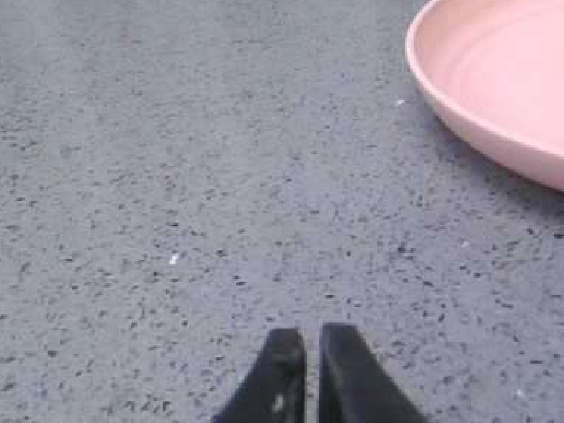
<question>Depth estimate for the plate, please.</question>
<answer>Estimated at 30.0 centimetres.</answer>
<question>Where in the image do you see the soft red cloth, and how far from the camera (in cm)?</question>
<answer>This image doesn't seem to have a soft red cloth in it.</answer>
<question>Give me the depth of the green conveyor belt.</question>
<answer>No green conveyor belt in view, so I can't say.</answer>
